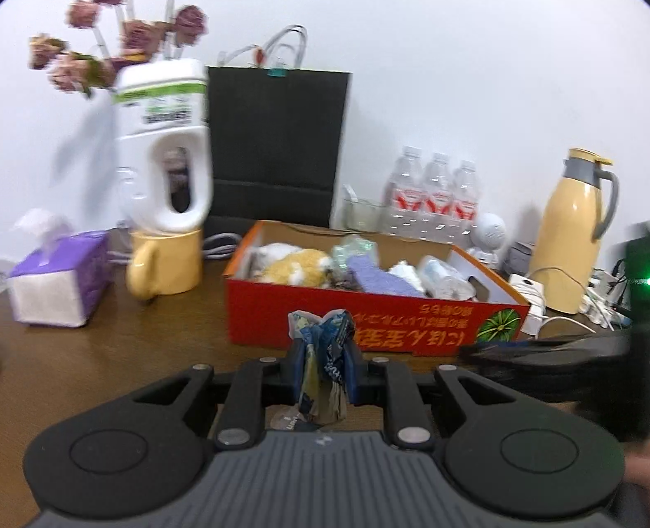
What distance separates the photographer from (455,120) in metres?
0.544

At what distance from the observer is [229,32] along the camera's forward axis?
46.5 centimetres

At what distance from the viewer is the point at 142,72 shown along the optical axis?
25.0 centimetres

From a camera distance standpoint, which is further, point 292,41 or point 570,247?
point 292,41

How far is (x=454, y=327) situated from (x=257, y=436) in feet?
0.898

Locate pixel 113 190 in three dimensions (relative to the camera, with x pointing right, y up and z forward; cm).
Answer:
(-48.3, 17.1, 57.0)

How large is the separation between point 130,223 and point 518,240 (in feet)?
2.531

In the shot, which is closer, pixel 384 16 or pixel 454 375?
pixel 454 375

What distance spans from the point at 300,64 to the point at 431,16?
30.0 cm

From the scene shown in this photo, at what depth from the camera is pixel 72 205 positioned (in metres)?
0.576

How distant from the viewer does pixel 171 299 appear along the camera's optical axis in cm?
34.1

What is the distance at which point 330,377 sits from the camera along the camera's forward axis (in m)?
0.129

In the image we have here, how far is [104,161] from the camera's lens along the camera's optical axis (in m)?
0.546

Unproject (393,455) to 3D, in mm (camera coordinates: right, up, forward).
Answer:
(14, -38, 52)

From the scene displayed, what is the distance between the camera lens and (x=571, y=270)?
1.407 feet

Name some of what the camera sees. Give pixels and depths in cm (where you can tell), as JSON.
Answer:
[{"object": "white jug", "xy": [166, 146], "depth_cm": 29.9}, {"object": "purple tissue box", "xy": [58, 278]}, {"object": "red cardboard box", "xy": [368, 320], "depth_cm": 27.8}, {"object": "black paper bag", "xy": [277, 143], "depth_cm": 46.1}, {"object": "yellow mug", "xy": [166, 263], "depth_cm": 33.3}, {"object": "yellow thermos", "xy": [574, 238], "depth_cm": 41.6}]

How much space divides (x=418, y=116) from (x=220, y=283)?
477 millimetres

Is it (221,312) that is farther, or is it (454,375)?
(221,312)
